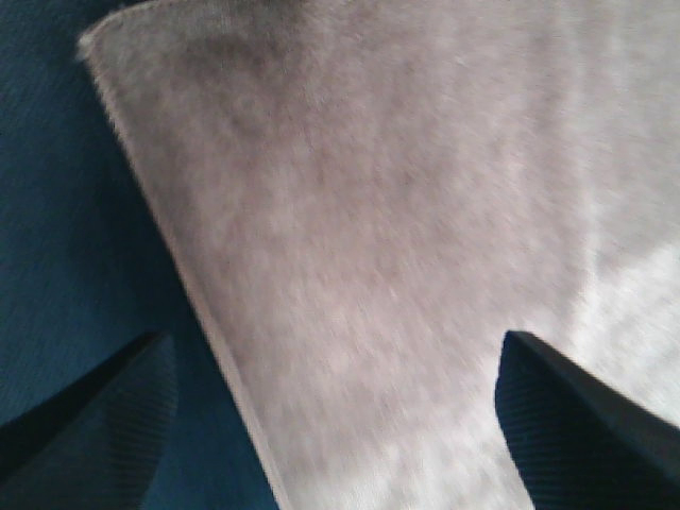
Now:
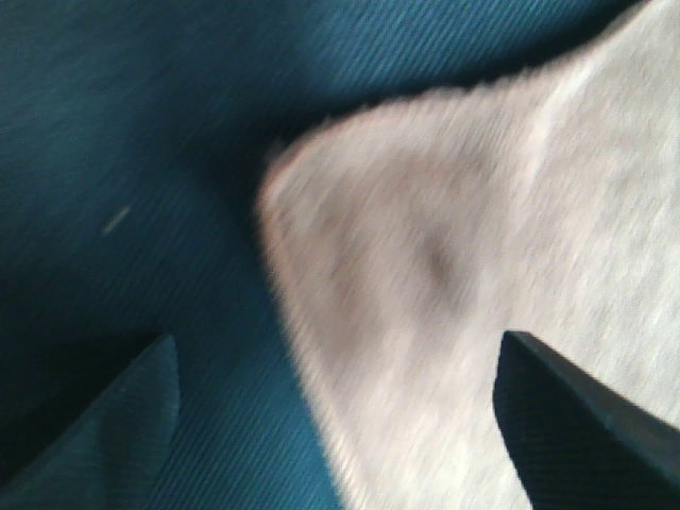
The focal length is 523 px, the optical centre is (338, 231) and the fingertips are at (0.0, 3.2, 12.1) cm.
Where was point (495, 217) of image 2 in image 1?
[297, 96]
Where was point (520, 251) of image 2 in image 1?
[323, 126]
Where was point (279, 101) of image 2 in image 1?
out of view
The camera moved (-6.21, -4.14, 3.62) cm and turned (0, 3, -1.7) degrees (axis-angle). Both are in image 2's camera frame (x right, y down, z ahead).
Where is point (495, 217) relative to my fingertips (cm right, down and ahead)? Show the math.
Same point in image 1: (297, 96)
Lens distortion: small
Corrected for the turn = (297, 96) rotated by (0, -3, 1.7) degrees = (273, 94)
Parallax in x = 273 - 495 = -222 px
Pixels from centre = 273 - 338 = -65 px
Depth = (focal length * move right - pixels from centre * move ahead) / parallax = (523 * (-6.21) - (-65) * 3.62) / (-222) = (-3247.83 - (-235.3)) / (-222) = -3012.53 / (-222) = 13.6 cm
Right of the camera = (x - centre x) * depth / focal length = (495 - 338) * 13.6 / 523 = 4.1 cm
Down from the camera = (y - centre y) * depth / focal length = (217 - 231) * 13.6 / 523 = -0.4 cm
Offset = (right, down, depth) - fingertips = (4.1, -0.4, 13.6) - (0.0, 3.2, 12.1) = (4.1, -3.6, 1.5) cm
Between the fingers? no
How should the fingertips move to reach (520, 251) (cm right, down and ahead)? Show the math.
Same point in image 1: (323, 126)
Lens distortion: small
Corrected for the turn = (323, 126) rotated by (0, -3, 1.7) degrees = (299, 125)
Parallax in x = 299 - 520 = -221 px
Pixels from centre = 299 - 338 = -39 px
Depth = (focal length * move right - pixels from centre * move ahead) / parallax = (523 * (-6.21) - (-39) * 3.62) / (-221) = (-3247.83 - (-141.18)) / (-221) = -3106.65 / (-221) = 14.1 cm
Right of the camera = (x - centre x) * depth / focal length = (520 - 338) * 14.1 / 523 = 4.9 cm
Down from the camera = (y - centre y) * depth / focal length = (251 - 231) * 14.1 / 523 = 0.5 cm
Offset = (right, down, depth) - fingertips = (4.9, 0.5, 14.1) - (0.0, 3.2, 12.1) = (4.9, -2.7, 2.0) cm
Between the fingers? no
